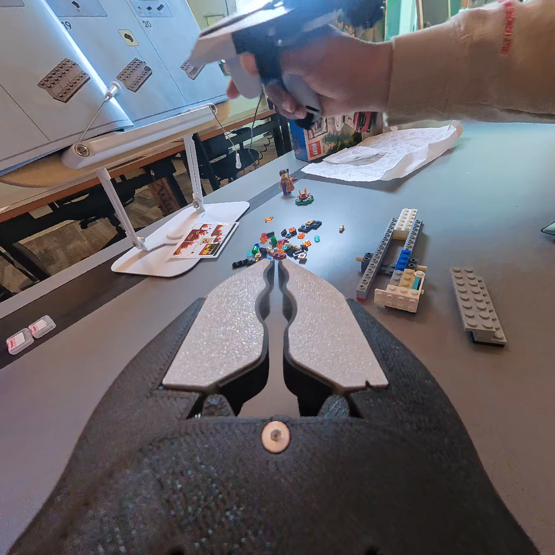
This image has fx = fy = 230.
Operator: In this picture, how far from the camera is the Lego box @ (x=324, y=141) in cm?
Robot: 55.8
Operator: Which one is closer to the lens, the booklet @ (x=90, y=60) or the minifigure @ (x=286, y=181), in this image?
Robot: booklet
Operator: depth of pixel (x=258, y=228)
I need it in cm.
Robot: 36.9
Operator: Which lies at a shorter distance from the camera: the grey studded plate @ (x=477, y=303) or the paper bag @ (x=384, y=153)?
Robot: grey studded plate
